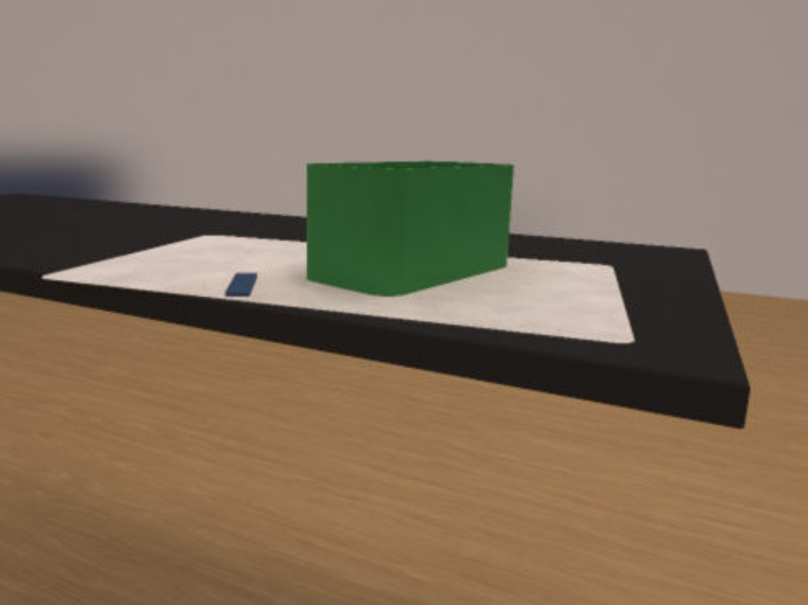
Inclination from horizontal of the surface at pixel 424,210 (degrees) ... 90
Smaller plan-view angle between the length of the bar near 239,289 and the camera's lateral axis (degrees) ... 82
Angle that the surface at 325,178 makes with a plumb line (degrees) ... 0
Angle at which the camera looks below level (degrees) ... 14
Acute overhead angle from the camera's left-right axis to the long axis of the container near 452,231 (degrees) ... 53
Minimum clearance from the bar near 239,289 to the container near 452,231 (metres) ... 0.049
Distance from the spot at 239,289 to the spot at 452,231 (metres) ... 0.214
